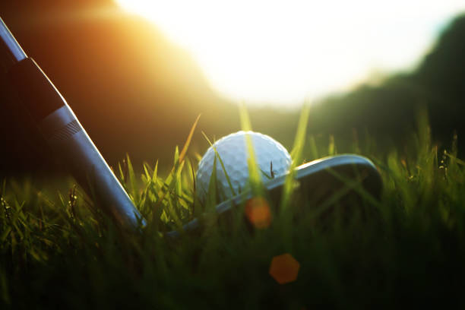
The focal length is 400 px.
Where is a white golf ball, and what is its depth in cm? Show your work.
Location: (238, 162)
Edges: (197, 177), (285, 148)
Apparent size = √((285 - 197)² + (177 - 148)²) = 93 px
Physical size ≈ 4.2 cm
Distance from the camera = focal length · physical size / apparent size = 400 · 4.2 / 93 = 18.1 cm
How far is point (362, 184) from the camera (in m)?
0.126
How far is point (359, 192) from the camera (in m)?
0.125
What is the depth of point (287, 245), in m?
0.106
